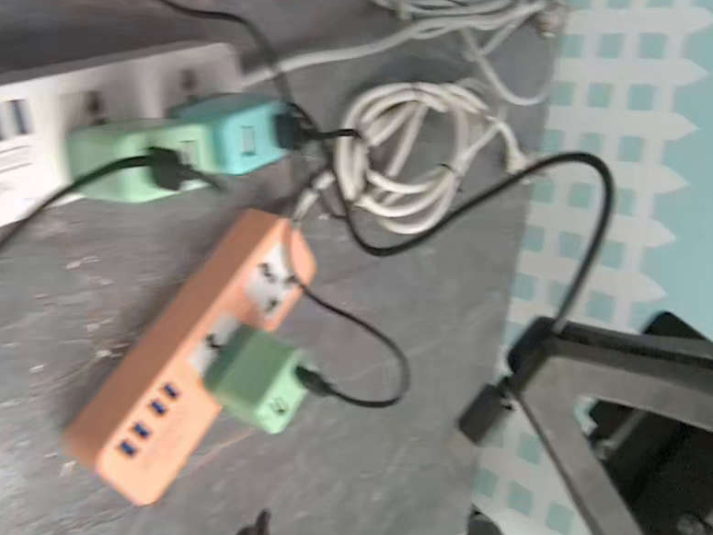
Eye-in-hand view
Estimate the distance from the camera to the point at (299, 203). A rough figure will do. around 0.41 meters
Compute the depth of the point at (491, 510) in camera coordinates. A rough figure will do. around 0.80 meters
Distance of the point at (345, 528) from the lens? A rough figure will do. around 0.54 meters
